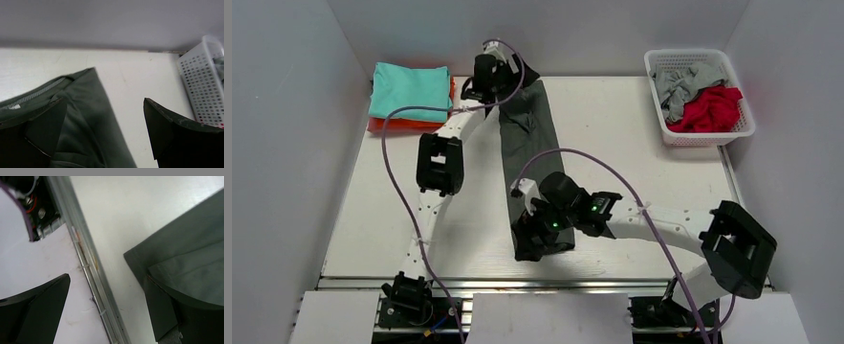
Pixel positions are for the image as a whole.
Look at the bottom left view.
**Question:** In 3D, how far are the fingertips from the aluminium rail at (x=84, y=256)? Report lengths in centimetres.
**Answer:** 12.8 centimetres

